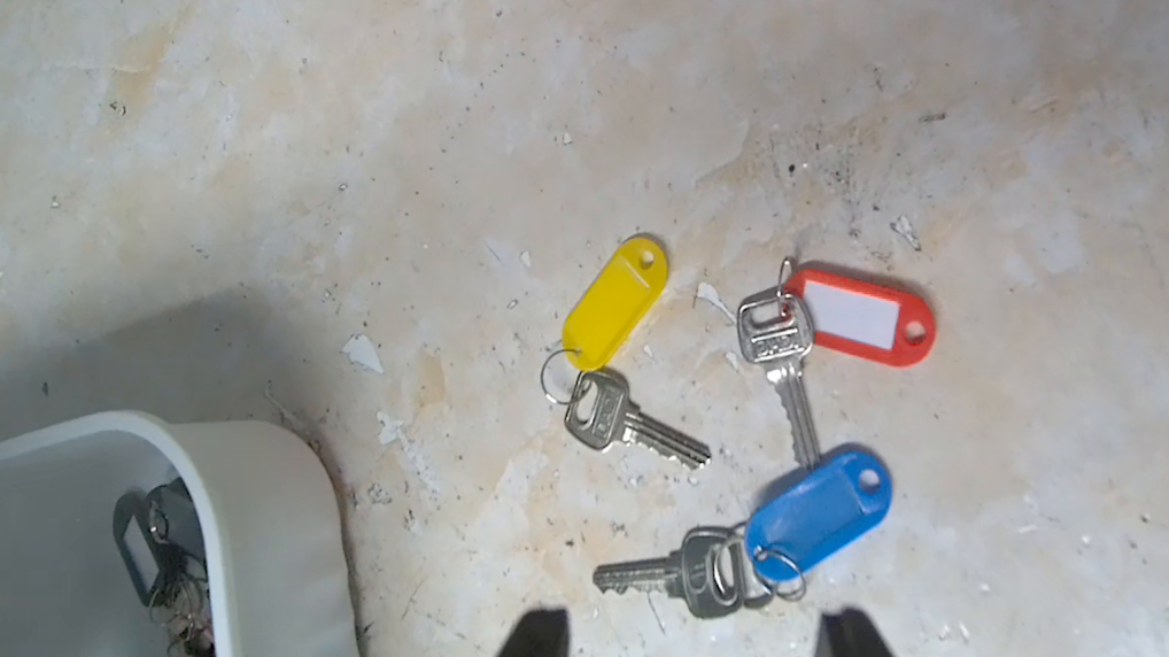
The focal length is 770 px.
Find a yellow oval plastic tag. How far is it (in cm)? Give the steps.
Position in the image: (625, 291)
Opposite edges: (573, 360), (659, 243)
Size in the image = √((659 − 573)² + (360 − 243)²) = 145 px
Real size ≈ 4.9 cm
Distance = focal length × real size / size in the image = 770 × 4.9 / 145 = 26.0 cm
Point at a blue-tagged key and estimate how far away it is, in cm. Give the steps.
Position in the image: (831, 505)
Opposite edges: (753, 567), (884, 464)
Size in the image = √((884 − 753)² + (567 − 464)²) = 167 px
Real size ≈ 5.0 cm
Distance = focal length × real size / size in the image = 770 × 5.0 / 167 = 23.1 cm
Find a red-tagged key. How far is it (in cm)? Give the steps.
Position in the image: (869, 319)
Opposite edges: (805, 304), (934, 337)
Size in the image = √((934 − 805)² + (337 − 304)²) = 133 px
Real size ≈ 3.9 cm
Distance = focal length × real size / size in the image = 770 × 3.9 / 133 = 22.6 cm
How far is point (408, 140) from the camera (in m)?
0.30
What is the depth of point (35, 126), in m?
0.38
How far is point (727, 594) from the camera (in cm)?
24.4
